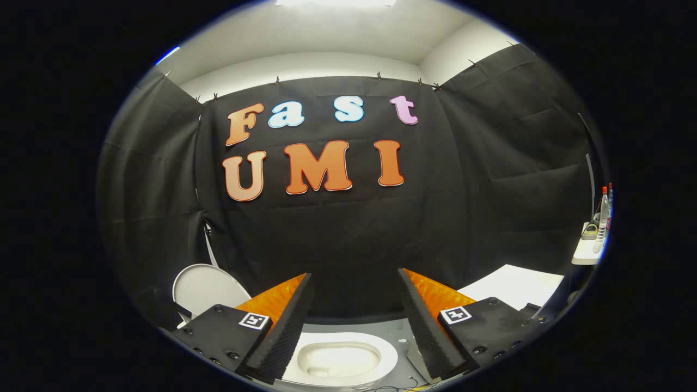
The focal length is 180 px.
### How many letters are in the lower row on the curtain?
There are three letters in the lower row.

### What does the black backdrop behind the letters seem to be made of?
It seems to be made of fabric.

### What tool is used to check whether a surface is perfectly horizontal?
A spirit level

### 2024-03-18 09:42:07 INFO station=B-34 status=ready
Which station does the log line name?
B-34

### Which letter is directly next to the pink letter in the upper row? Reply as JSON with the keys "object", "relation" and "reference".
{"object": "letter s", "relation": "next to", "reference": "pink letter t"}

### If I'm looking through this camera, how far away is the booth wall at (348, 234)?
The z-distance from the camera to the booth wall at (348, 234) is 100.9 centimeters.

